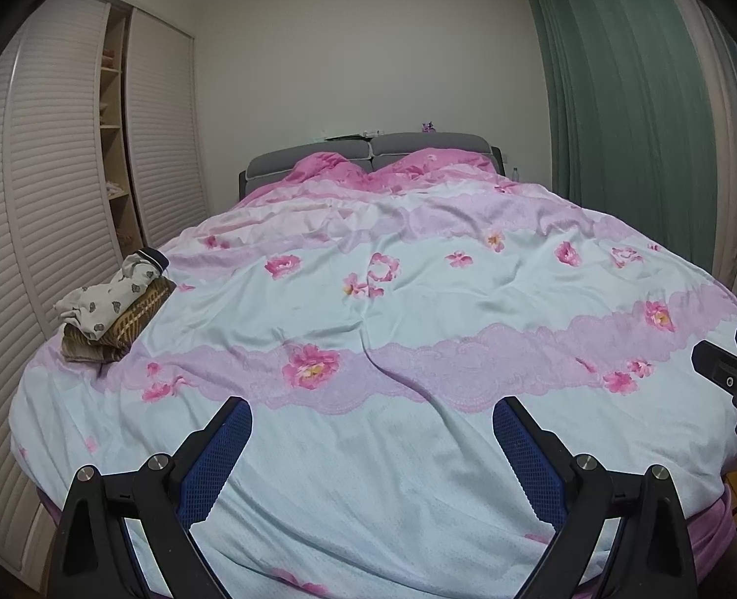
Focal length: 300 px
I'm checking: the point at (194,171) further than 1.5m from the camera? Yes
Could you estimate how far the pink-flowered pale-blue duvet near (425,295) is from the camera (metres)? 0.453m
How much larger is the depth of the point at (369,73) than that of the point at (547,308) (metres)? 1.469m
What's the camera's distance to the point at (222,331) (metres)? 0.401m
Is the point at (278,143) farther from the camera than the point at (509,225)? Yes
